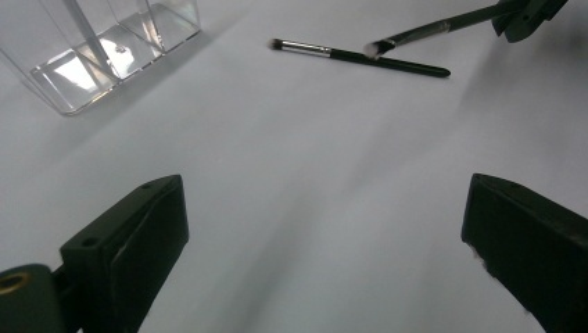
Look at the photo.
please estimate depth for the spot at pixel (361, 161)
Give it in millimeters. 205 millimetres.
In terms of depth, which comes first from the camera: the spot at pixel (438, 300) or the organizer at (104, 53)? The spot at pixel (438, 300).
Checking: how far is the spot at pixel (501, 74) from my camera right now in millimeters? 261 millimetres.
Tell me how far into the scene the spot at pixel (250, 268) sits, measured from the camera. Give it in millimeters. 164 millimetres.
Depth estimate for the spot at pixel (282, 96), please. Give it in millimeters. 228 millimetres.
